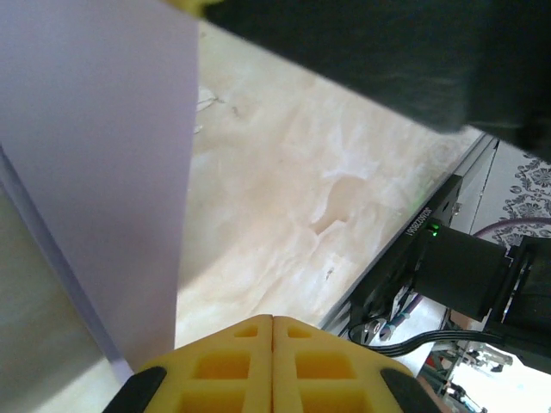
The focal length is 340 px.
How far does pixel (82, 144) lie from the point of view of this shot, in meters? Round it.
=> 0.07 m.
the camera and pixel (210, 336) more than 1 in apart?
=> Yes.
